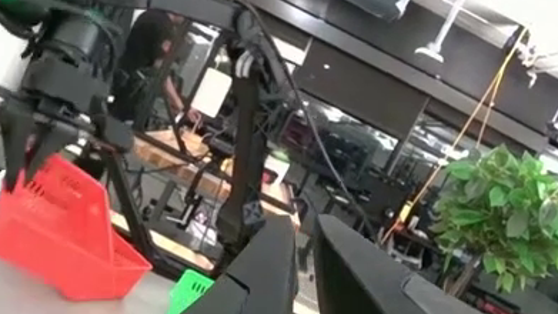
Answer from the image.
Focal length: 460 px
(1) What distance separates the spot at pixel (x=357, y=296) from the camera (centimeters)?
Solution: 7.6
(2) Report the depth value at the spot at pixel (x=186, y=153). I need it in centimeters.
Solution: 189.4
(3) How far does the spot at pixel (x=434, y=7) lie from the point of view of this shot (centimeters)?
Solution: 455.6
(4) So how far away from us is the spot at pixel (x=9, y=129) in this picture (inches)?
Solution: 17.0
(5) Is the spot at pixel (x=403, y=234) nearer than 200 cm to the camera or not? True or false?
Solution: False.
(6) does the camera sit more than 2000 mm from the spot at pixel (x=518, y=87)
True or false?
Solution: True.
